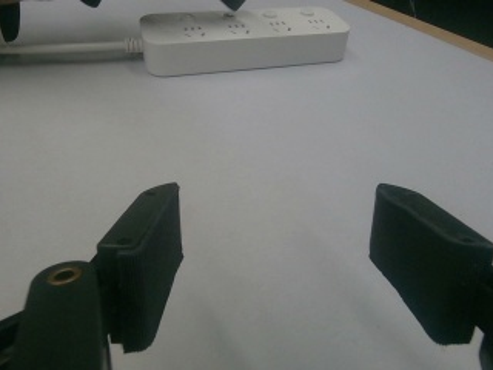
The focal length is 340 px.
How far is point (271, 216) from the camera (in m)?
0.201
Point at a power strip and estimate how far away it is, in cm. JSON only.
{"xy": [210, 42], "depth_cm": 29.4}
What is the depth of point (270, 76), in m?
0.316
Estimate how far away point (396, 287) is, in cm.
9.2
